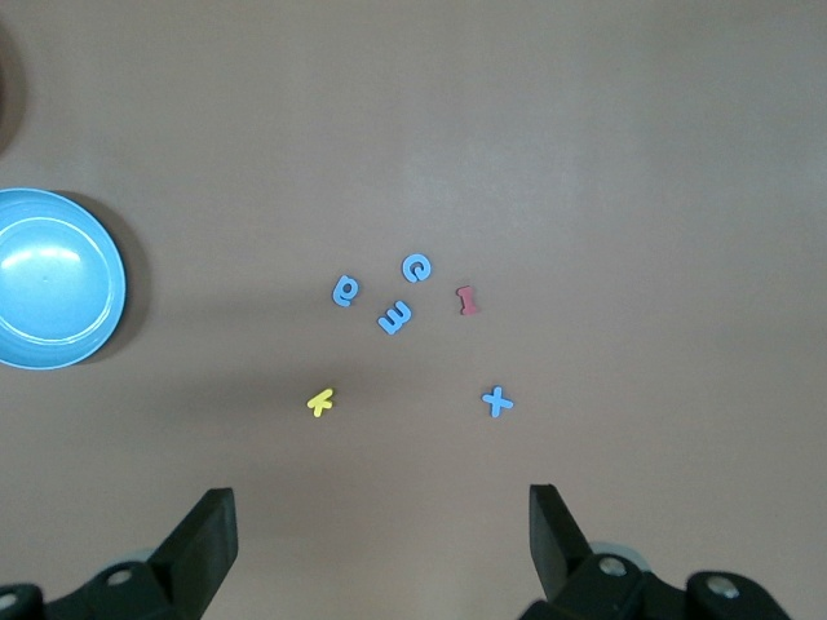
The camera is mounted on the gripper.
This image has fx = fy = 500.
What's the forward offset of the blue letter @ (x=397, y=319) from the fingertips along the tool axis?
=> 41.5 centimeters.
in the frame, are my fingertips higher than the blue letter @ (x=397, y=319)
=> No.
